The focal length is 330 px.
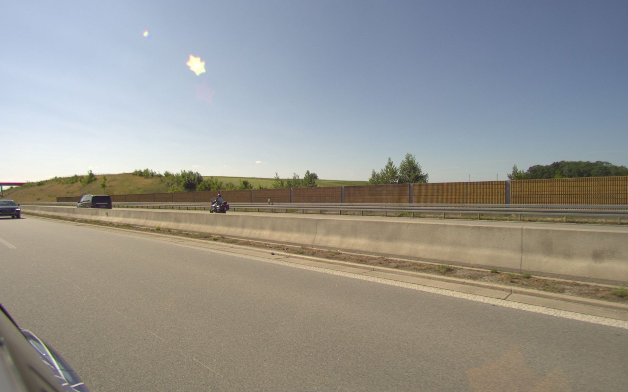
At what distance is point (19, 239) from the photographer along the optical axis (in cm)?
1292

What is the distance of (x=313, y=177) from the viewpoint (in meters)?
36.9

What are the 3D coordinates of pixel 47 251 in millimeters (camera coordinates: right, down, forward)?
(-7724, 1633, 9622)

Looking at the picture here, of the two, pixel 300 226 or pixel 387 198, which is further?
pixel 387 198

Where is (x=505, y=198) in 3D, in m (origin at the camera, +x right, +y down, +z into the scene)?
(11.63, 0.23, 19.37)

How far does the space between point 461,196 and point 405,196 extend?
3839 mm

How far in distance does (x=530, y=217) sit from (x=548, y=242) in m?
15.4

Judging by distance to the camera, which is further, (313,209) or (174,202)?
(174,202)

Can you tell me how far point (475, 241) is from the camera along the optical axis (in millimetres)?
6480

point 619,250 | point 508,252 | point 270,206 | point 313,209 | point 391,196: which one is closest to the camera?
point 619,250

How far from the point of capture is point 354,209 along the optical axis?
2430 cm

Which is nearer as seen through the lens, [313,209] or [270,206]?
[313,209]

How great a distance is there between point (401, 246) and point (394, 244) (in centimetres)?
15

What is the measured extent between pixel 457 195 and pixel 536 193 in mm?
4248

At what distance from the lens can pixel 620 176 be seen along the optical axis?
629 inches

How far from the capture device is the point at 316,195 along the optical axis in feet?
95.1

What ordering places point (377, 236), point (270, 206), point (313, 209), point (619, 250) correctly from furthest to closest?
1. point (270, 206)
2. point (313, 209)
3. point (377, 236)
4. point (619, 250)

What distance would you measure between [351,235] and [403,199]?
16.2 m

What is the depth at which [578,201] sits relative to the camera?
1708 centimetres

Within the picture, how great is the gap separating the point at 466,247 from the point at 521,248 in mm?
937

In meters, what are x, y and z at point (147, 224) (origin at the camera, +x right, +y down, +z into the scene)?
(-8.09, 1.43, 16.36)

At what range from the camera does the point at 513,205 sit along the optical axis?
1773cm

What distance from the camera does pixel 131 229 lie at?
645 inches
